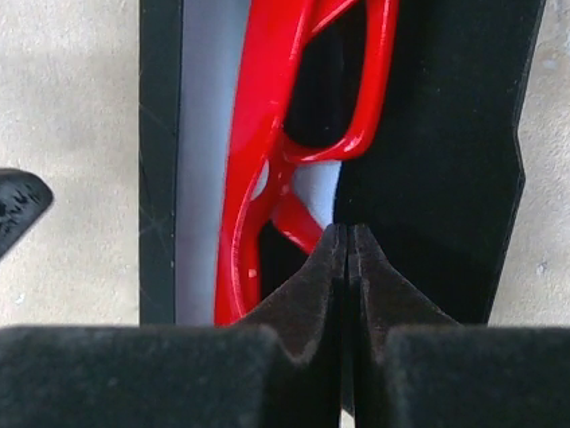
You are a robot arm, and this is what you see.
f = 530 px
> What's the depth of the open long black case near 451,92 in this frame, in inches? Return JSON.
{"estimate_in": 5.1}
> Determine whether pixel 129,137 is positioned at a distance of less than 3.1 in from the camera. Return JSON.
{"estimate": false}
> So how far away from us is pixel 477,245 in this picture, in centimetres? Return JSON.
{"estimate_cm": 13.4}
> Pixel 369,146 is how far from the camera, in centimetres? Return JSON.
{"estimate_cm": 13.7}
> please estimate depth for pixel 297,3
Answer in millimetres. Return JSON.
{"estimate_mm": 122}
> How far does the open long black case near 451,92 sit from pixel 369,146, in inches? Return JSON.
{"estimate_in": 1.0}
